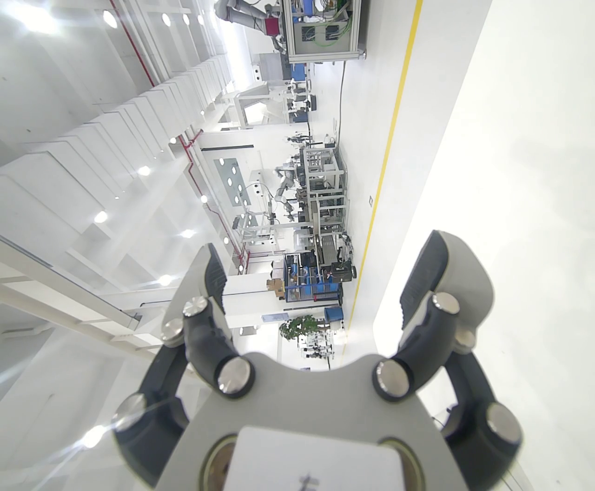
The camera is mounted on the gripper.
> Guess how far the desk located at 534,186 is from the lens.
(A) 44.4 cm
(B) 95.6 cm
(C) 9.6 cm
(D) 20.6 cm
(D) 20.6 cm
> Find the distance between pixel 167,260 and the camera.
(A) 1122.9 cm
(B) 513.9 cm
(B) 513.9 cm
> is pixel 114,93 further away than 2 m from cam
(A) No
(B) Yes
(B) Yes
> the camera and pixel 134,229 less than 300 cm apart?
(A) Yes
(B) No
(B) No
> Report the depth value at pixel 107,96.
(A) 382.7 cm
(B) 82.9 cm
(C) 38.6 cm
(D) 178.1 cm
(A) 382.7 cm
